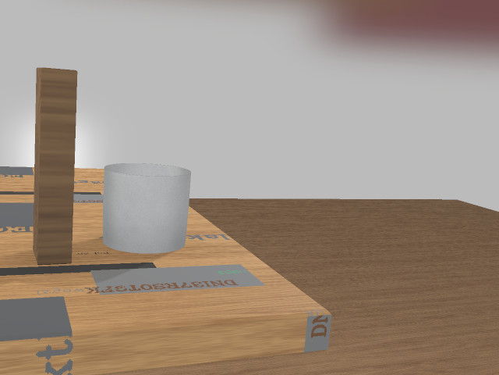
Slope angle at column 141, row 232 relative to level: 88°
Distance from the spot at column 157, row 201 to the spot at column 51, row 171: 95 mm
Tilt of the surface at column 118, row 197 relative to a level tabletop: 89°
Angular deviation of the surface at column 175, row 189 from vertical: 0°
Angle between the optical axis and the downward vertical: 81°
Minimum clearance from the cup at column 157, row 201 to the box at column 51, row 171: 35 mm
